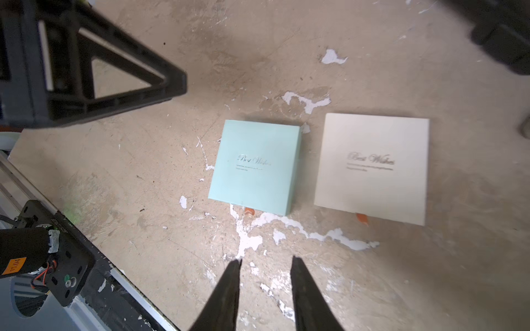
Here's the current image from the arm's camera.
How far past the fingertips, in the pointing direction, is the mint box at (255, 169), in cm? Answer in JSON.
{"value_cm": 12.1}
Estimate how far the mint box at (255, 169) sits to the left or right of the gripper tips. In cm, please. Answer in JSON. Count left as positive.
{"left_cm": 1.1}
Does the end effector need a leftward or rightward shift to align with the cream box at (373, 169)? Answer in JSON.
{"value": "right"}
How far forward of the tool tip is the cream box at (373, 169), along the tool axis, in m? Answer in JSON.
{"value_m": 0.094}
